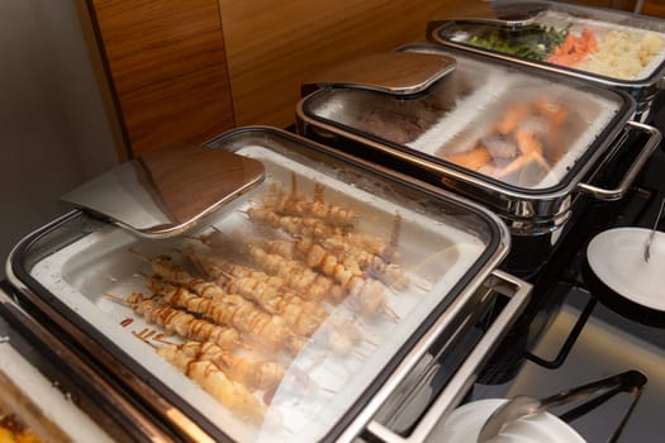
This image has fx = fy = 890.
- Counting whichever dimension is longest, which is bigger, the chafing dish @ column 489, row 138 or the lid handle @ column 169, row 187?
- my pick is the chafing dish
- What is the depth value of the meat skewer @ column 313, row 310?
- The depth is 89 centimetres.
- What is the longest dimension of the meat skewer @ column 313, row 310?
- That's around 20 centimetres.
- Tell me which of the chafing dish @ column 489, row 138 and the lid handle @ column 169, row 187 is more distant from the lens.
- That would be the chafing dish.
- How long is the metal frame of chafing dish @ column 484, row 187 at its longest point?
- Around 38 centimetres, longest side.
